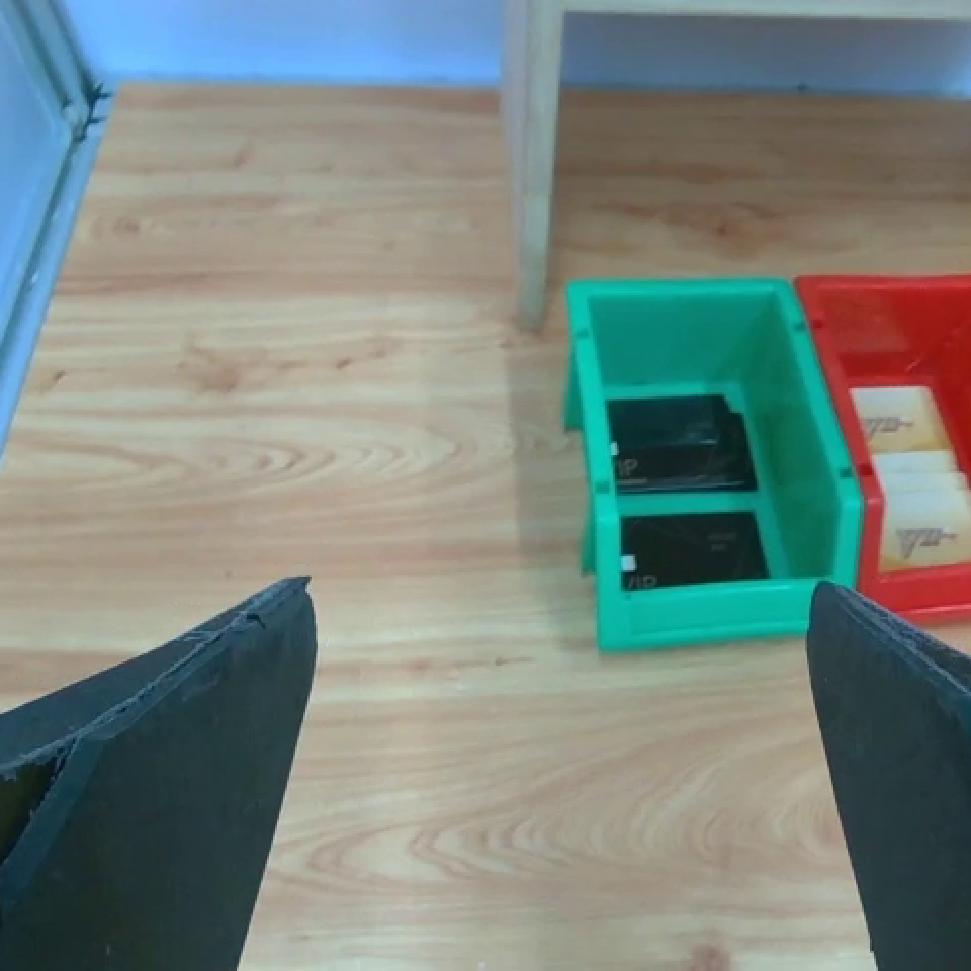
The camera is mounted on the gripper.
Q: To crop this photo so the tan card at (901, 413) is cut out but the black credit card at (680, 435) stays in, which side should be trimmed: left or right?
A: Right
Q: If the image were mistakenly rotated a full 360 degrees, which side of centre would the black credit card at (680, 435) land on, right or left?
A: Right
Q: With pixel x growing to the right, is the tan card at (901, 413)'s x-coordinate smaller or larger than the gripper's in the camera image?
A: Larger
